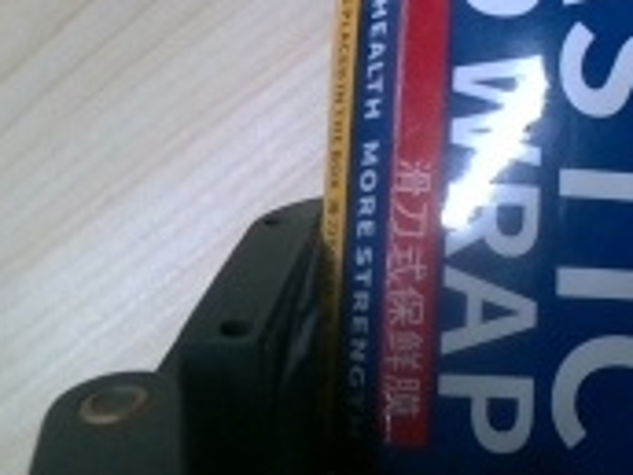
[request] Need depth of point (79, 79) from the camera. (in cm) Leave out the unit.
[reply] 24.4
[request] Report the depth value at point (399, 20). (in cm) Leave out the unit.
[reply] 8.4
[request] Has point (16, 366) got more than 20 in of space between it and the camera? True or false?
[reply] false
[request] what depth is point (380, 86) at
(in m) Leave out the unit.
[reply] 0.083
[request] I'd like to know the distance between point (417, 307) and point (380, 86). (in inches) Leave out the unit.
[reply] 0.9
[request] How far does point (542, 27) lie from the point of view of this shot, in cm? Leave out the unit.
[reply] 8.3
